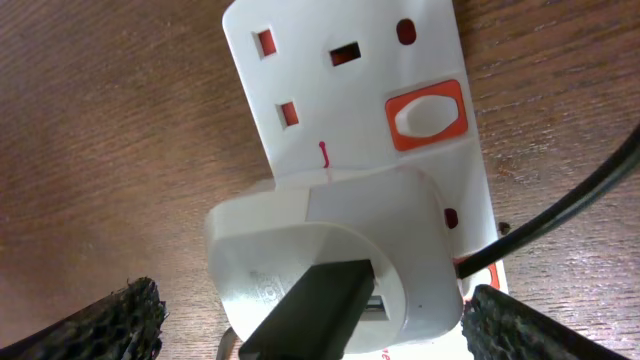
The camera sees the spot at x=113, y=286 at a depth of 20.0 cm.
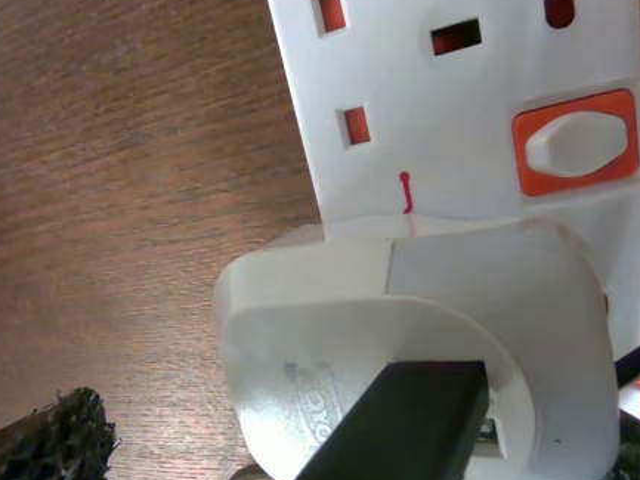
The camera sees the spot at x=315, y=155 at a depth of 10.5 cm.
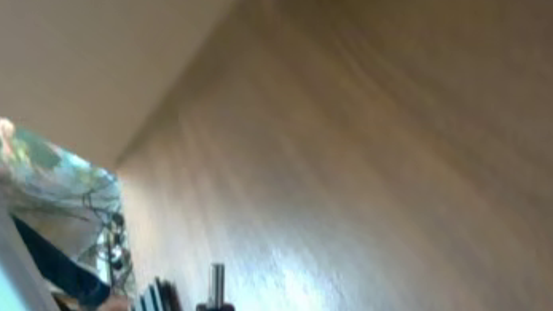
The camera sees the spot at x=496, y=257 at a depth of 34.4 cm.
